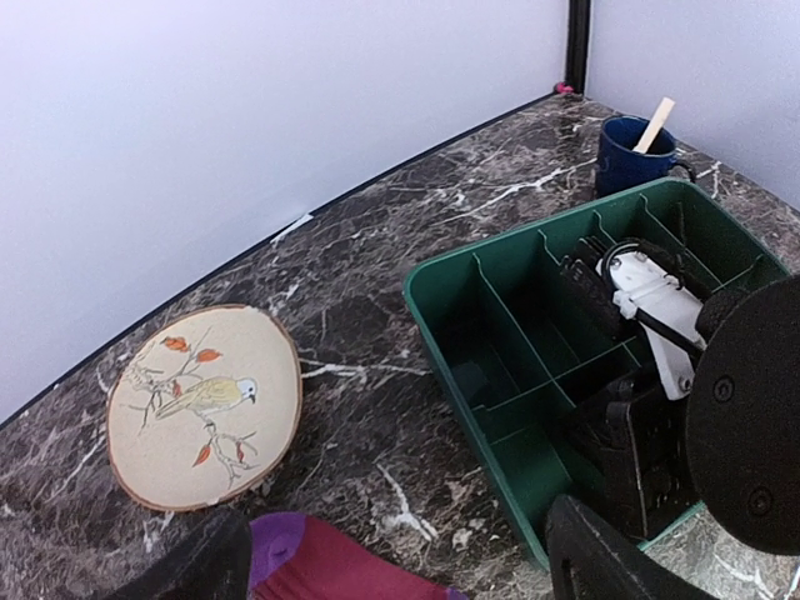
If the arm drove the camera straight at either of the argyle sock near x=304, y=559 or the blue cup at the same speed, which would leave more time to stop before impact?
The blue cup

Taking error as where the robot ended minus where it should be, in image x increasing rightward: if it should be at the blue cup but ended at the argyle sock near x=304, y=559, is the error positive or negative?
Negative

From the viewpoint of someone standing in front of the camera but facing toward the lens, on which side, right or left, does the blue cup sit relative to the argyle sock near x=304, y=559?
Left

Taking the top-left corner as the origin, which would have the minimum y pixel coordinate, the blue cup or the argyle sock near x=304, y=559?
The blue cup

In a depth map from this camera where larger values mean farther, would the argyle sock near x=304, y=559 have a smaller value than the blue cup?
Yes

